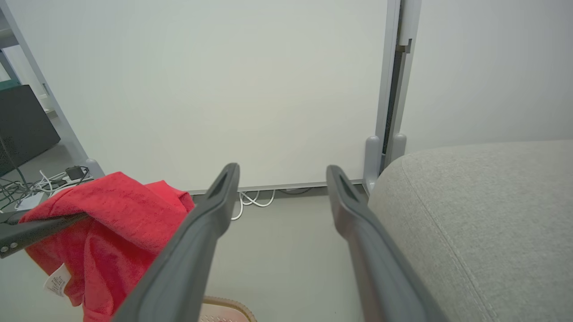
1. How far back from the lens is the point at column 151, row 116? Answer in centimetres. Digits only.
66.0
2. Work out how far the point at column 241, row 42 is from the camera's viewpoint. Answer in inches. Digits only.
21.6
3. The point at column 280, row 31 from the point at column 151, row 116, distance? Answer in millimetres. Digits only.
455
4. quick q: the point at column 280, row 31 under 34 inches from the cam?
yes
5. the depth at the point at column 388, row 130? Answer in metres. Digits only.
0.672
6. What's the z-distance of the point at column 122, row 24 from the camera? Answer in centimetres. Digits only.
53.2
